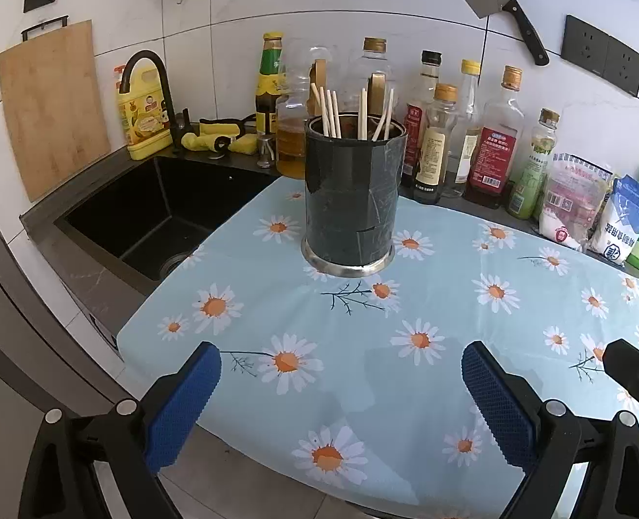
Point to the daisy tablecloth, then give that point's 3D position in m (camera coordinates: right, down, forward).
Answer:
(389, 333), at (0.071, 0.075, 0.294)

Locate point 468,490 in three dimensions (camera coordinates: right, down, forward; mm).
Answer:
(117, 189, 167)

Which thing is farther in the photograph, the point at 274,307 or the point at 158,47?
the point at 158,47

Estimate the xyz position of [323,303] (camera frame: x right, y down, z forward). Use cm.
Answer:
(0.4, 4.8, 32.4)

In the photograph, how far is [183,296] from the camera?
1.077 feet

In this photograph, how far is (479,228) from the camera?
42.9cm

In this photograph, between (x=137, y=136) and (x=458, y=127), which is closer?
(x=458, y=127)

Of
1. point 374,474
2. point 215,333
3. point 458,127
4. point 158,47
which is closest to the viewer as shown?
point 374,474

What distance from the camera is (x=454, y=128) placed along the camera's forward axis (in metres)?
0.413

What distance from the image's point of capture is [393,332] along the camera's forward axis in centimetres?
29.5

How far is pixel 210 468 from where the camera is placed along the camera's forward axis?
2.663ft

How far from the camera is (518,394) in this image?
0.224ft

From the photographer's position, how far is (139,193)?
66.6 centimetres

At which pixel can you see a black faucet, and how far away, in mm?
[168, 97], 575 mm

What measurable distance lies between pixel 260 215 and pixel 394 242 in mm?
203

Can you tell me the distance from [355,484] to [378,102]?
46.5 cm

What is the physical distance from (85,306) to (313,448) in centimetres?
34.4

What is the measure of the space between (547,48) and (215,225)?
0.808 metres

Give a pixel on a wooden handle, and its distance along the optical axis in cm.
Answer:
[377,91], 38.6 cm

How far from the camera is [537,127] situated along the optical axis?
1.207 feet
